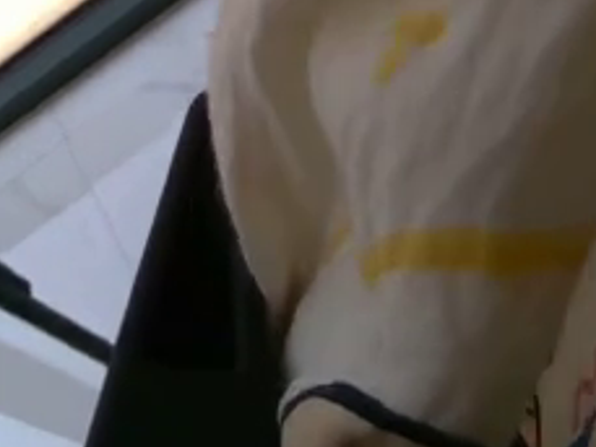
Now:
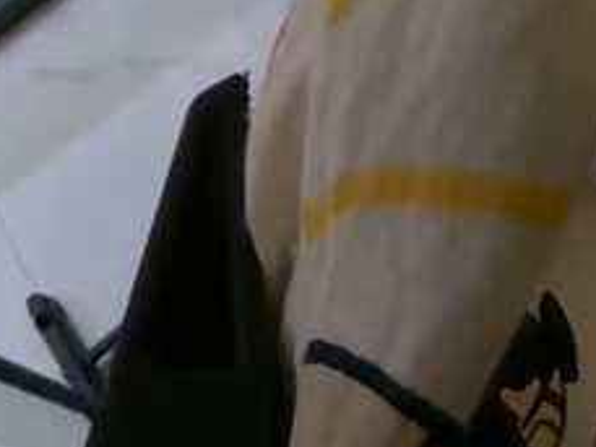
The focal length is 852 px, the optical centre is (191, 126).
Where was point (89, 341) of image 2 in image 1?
hidden
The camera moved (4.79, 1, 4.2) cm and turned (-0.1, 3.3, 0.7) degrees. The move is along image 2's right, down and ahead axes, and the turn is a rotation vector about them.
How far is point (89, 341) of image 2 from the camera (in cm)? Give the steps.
Match in image 1: hidden, so can't triangulate
Depth by eye: about 90.7 cm
